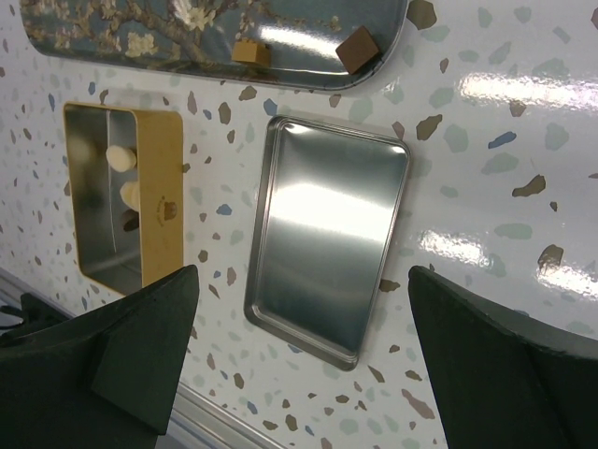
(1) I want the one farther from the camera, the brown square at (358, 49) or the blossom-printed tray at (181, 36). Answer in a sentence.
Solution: When the brown square at (358, 49) and the blossom-printed tray at (181, 36) are compared by camera distance, the farther is the blossom-printed tray.
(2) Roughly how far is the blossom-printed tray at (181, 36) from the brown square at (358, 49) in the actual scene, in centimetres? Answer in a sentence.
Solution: From the blossom-printed tray at (181, 36) to the brown square at (358, 49) it is 17.9 cm.
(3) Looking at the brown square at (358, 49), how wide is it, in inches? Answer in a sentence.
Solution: Side to side, the width of the brown square at (358, 49) is about 0.9 in.
